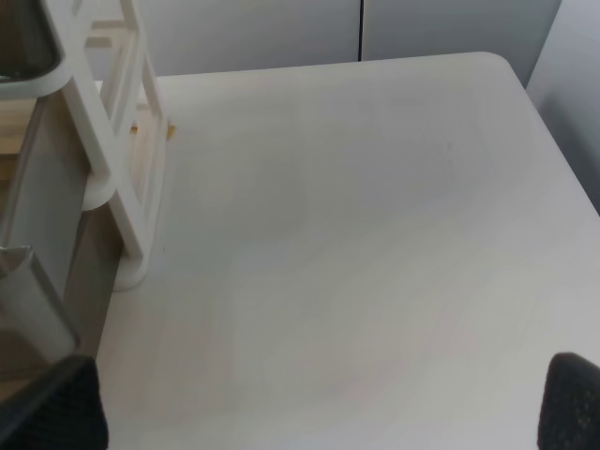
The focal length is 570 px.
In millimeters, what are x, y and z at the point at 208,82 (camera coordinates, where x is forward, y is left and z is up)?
(565, 92, 141)

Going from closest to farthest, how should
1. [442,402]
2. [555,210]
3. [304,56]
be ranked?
1. [442,402]
2. [555,210]
3. [304,56]

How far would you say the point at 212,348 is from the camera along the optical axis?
37.6cm

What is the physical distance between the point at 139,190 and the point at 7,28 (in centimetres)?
17.9

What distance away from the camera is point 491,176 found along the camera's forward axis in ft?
1.561

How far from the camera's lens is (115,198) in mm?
358

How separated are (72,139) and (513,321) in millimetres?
295

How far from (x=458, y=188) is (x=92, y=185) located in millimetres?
283

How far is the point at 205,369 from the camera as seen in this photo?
0.366 m

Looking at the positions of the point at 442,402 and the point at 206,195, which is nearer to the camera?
the point at 442,402

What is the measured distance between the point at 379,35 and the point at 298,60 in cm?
9.3

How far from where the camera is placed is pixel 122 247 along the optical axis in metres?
0.408

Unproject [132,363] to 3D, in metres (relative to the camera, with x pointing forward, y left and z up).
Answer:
(0.370, 0.109, -0.088)

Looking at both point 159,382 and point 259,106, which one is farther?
point 259,106

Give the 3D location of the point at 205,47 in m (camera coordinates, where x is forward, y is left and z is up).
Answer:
(0.631, 0.106, 0.196)

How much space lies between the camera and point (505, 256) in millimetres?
418

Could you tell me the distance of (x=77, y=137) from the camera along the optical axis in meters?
0.322

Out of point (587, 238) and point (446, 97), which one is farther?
point (446, 97)

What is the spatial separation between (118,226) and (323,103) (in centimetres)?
24.6

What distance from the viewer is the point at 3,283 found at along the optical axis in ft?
0.774

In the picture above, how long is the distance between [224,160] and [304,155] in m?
0.070

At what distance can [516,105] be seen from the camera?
21.17 inches

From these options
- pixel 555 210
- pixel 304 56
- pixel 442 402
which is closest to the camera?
pixel 442 402
